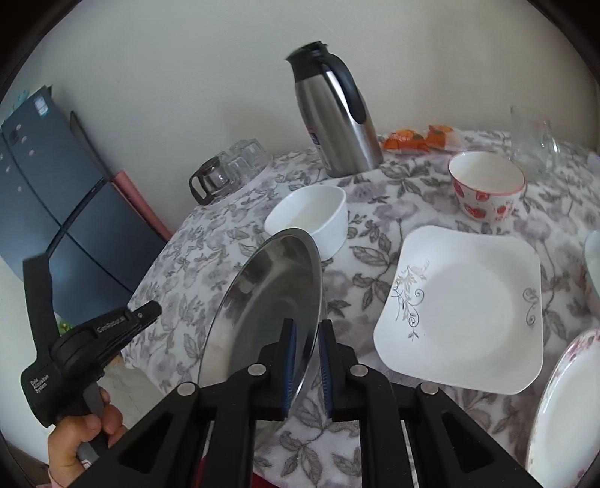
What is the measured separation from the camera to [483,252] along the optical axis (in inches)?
7.82

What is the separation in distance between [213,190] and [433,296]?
64.7 cm

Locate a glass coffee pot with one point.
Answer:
(210, 180)

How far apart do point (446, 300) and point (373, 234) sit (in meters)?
0.143

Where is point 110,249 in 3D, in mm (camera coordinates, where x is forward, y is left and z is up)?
(1024, 1168, 95)

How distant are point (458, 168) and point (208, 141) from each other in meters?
0.834

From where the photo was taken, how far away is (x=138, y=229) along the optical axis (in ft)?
3.957

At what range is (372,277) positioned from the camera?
0.266 meters

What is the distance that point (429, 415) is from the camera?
50mm

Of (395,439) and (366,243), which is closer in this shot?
(395,439)

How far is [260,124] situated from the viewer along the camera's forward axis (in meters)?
0.631

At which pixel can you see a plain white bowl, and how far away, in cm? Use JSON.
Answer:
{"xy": [311, 217], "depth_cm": 36.5}

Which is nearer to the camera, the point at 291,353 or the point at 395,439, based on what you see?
the point at 395,439

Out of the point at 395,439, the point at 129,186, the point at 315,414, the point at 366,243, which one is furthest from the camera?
the point at 129,186

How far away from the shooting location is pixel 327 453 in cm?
15.9

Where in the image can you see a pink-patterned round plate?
[563,413]

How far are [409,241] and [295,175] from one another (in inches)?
14.65

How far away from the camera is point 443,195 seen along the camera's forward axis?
29.5 cm

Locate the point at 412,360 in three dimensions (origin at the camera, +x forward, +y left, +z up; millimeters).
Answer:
(172, -94, -82)

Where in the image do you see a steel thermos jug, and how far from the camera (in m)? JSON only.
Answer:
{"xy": [337, 116], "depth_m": 0.338}

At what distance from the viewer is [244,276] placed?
0.717ft

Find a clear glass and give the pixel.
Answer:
(532, 138)

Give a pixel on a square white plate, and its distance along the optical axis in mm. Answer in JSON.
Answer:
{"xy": [465, 311], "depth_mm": 185}
